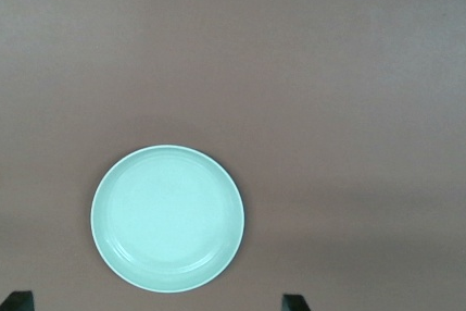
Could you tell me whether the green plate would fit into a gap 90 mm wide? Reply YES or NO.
NO
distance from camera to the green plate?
563 mm
